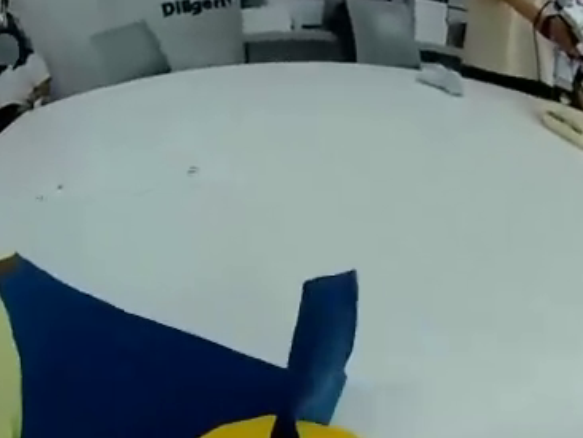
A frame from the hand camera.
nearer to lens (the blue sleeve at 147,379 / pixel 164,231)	blue sleeve at 147,379
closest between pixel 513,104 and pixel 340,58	pixel 513,104
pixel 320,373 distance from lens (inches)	4.6
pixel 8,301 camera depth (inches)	9.0
